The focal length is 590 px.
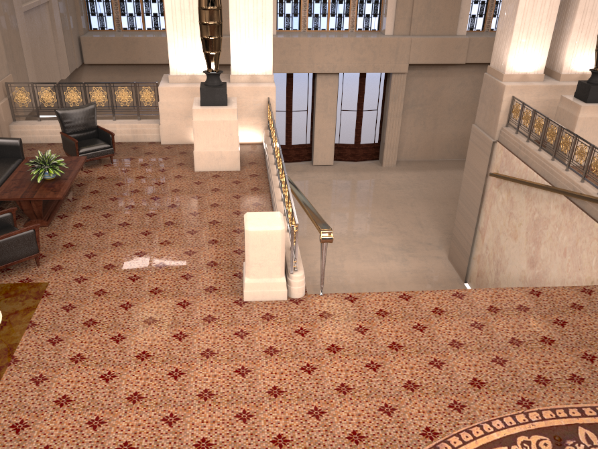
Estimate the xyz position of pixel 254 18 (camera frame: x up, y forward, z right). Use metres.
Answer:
(3.30, 9.89, -0.73)

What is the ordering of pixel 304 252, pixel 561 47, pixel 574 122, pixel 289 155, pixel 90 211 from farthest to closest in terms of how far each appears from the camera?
pixel 289 155 > pixel 304 252 > pixel 561 47 > pixel 574 122 > pixel 90 211

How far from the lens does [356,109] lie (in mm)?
17783

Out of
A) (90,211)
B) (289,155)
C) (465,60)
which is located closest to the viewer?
(90,211)

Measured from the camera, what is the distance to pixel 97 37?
51.9ft

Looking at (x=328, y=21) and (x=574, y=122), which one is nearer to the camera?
(x=574, y=122)

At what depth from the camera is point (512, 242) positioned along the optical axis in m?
10.2

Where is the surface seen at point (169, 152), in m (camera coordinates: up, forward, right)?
(1.20, 9.97, -2.17)

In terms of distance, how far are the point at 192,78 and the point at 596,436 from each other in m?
8.12

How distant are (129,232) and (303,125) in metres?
11.3

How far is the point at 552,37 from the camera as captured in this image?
11.2m

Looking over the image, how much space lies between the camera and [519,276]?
32.6 feet

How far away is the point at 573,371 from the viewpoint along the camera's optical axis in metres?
5.09

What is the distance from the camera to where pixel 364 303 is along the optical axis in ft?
19.6

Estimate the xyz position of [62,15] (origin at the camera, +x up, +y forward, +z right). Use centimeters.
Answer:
(497, 1455, -568)

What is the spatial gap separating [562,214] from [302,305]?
15.6ft

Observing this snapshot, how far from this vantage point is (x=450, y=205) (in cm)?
1572

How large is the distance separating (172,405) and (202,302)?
59.1 inches

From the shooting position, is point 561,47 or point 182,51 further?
point 561,47

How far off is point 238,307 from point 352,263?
717 cm

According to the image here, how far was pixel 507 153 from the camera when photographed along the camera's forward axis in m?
10.5

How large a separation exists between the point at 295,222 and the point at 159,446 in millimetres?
2599

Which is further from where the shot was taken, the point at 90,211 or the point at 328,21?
the point at 328,21
